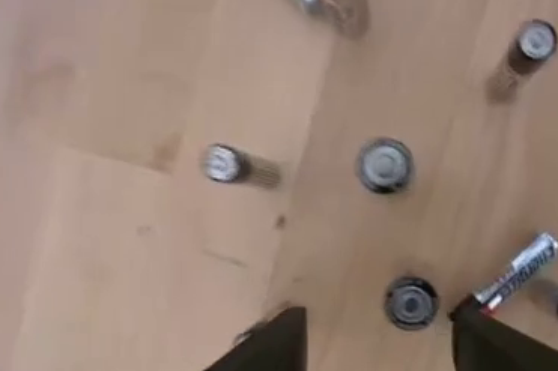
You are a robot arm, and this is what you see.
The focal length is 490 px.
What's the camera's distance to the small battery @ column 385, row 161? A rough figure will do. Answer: It's about 12 cm away.
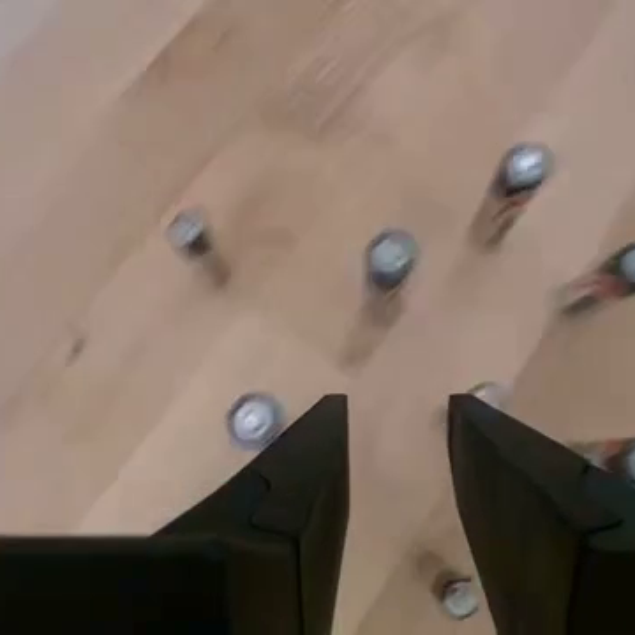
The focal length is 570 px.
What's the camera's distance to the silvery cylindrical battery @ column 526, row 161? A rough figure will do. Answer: It's about 17 cm away.
